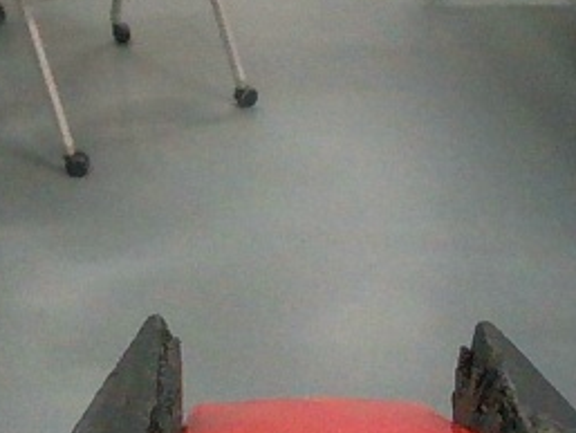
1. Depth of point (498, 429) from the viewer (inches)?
It's 3.3 in away.
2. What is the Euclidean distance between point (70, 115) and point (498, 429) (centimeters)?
Estimated: 217.6 cm.
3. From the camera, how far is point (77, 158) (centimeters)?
It's roughly 192.8 cm from the lens.
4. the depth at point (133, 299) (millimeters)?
Somewhere near 1640 mm.
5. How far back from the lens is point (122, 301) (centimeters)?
Close to 163.2 cm.
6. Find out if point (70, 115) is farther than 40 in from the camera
Yes.
